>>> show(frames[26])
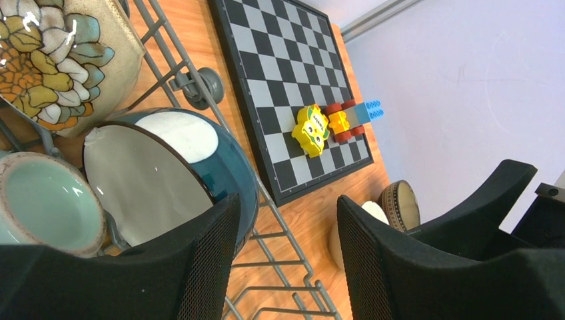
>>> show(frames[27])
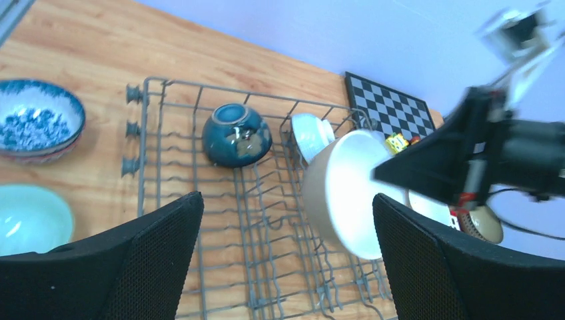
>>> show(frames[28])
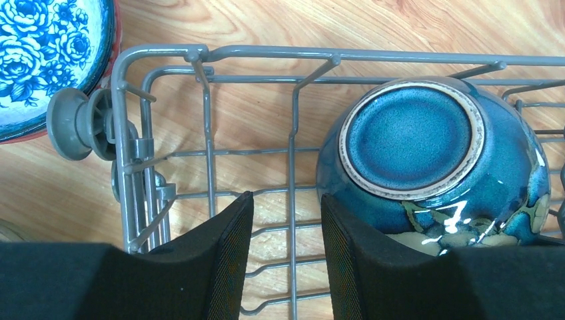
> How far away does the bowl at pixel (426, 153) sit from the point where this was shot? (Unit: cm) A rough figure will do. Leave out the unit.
13
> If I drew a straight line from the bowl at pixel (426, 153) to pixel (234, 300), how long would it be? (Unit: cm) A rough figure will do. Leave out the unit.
10
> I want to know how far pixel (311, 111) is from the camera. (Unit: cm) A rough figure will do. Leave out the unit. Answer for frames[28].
21
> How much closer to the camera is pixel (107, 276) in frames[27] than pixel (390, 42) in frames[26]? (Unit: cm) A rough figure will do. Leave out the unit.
60
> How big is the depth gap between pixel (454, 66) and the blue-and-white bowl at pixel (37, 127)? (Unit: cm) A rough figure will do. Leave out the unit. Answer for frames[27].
43
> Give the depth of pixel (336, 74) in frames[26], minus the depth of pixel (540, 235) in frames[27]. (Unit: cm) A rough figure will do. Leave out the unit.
-16
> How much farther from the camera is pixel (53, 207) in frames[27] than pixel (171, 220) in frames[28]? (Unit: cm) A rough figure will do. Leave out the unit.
14
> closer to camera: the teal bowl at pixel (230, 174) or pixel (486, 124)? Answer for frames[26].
teal bowl at pixel (230, 174)
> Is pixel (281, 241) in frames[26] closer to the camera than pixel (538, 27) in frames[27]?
nope
